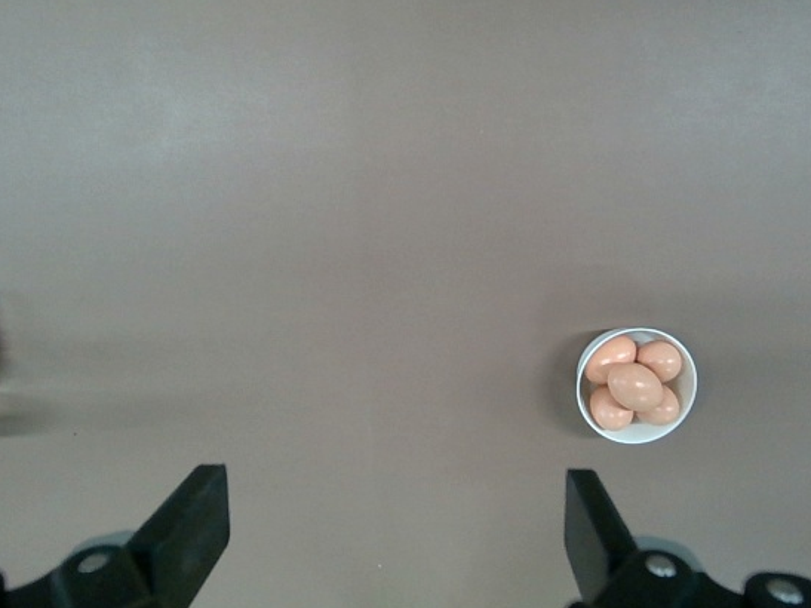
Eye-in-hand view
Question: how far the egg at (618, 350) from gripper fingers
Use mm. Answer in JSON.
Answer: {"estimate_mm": 436}

